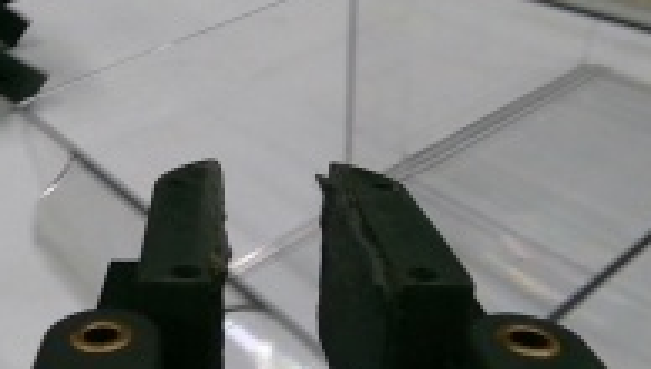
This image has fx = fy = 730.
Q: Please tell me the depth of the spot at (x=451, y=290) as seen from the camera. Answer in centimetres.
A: ~7.7 cm
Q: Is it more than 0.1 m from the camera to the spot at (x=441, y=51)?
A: yes
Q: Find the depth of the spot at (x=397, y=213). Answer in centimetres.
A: ~9.3 cm
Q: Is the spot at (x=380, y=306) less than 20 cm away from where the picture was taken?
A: yes
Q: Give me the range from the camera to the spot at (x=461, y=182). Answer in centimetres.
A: ~33.1 cm
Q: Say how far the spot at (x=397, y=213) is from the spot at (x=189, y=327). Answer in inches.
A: ~1.2 in
